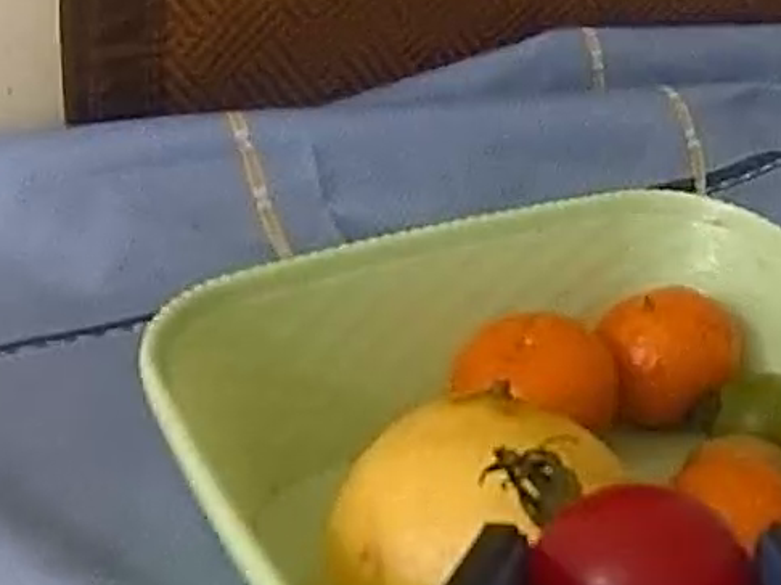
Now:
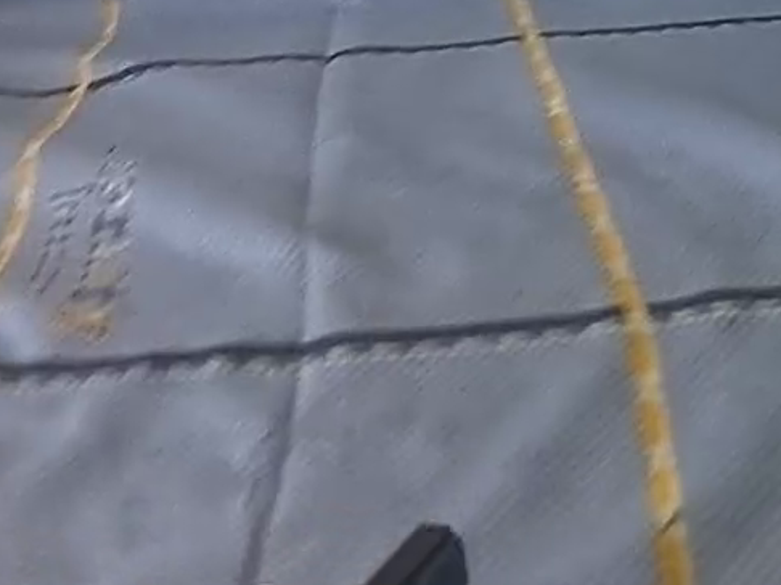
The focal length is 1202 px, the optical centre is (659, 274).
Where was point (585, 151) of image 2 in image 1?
out of view
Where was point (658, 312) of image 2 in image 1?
out of view
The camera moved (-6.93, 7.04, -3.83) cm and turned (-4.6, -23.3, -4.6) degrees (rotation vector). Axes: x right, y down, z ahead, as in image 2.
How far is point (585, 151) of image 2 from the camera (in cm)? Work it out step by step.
In image 1: out of view, so can't triangulate
Depth by eye ≈ 32.5 cm
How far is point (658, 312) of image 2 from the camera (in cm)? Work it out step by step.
In image 1: out of view, so can't triangulate
Depth by eye ≈ 26.5 cm
